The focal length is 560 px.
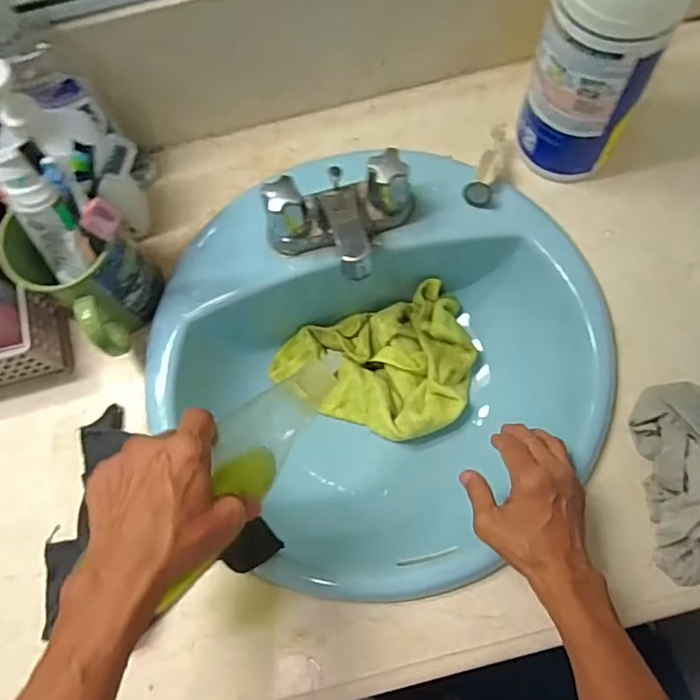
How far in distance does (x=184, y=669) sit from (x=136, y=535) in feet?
0.822

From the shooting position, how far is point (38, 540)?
54.3 centimetres

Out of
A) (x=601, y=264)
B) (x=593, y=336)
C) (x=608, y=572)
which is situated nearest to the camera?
(x=608, y=572)

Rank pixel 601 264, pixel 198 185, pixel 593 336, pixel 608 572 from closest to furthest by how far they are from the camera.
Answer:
1. pixel 608 572
2. pixel 593 336
3. pixel 601 264
4. pixel 198 185

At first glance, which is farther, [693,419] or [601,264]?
[601,264]

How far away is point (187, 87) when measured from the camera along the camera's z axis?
0.629 metres

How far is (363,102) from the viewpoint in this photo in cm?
68.5

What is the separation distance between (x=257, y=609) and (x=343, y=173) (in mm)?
419

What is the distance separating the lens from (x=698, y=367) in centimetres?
54.1

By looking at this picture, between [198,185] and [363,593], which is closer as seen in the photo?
[363,593]

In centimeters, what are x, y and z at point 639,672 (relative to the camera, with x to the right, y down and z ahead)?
(20.5, 22.7, 35.1)

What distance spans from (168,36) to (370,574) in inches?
21.28

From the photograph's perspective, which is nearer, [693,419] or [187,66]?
[693,419]

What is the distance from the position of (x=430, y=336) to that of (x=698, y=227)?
30.1cm

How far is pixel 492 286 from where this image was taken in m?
0.634

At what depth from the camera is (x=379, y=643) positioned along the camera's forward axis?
478mm

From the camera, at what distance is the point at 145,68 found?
1.944 feet

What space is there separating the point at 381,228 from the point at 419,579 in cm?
35.1

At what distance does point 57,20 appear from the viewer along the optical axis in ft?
1.716

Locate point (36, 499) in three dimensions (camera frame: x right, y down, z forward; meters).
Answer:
(-0.309, 0.152, 0.557)

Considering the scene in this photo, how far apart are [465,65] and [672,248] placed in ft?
0.997

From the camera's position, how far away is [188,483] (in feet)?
1.148

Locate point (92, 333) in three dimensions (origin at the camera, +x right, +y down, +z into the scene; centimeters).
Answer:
(-23.3, -1.0, 53.3)
